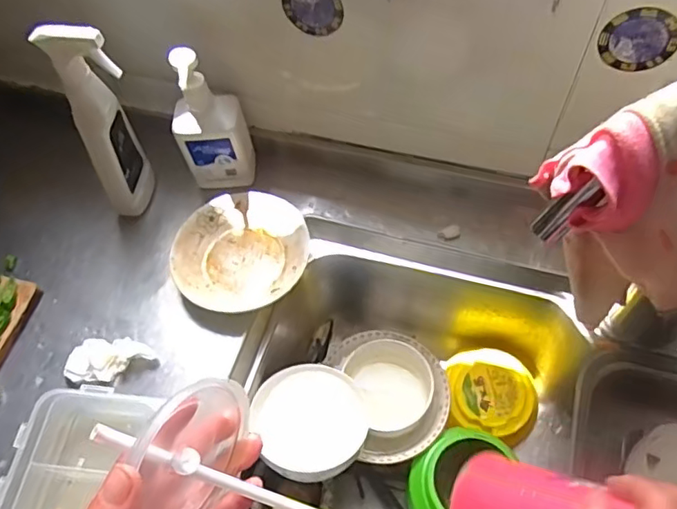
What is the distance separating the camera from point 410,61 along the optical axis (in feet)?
3.220

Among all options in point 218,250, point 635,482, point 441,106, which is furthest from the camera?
point 441,106

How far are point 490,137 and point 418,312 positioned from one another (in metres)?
0.370

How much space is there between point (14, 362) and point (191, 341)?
0.212m

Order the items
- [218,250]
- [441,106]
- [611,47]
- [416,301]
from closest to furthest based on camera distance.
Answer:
1. [611,47]
2. [218,250]
3. [416,301]
4. [441,106]

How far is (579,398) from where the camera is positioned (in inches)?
25.21

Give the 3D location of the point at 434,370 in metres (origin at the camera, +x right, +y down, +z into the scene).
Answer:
(0.132, 0.158, 0.755)

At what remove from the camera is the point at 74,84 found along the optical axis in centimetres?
60.9

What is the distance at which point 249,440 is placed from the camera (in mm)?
351

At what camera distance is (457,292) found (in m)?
0.863

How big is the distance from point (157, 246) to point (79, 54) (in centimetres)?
25.2

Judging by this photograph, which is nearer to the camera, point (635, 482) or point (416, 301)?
point (635, 482)

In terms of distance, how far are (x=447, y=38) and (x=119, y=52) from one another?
1.812 feet

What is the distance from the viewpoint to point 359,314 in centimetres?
89.8

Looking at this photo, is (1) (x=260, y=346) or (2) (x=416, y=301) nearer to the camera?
(1) (x=260, y=346)

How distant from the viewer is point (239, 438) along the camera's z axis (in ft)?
1.142

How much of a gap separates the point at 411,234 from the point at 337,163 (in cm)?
18.6

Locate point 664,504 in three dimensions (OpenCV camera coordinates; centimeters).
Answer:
(21.1, 16.1, 35.7)

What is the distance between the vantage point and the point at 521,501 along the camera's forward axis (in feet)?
1.412

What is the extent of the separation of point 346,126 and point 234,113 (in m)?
0.279

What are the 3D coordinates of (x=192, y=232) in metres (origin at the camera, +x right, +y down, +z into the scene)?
(-0.190, -0.029, 0.720)

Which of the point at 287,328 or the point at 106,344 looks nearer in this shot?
the point at 106,344

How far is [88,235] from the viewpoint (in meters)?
0.744
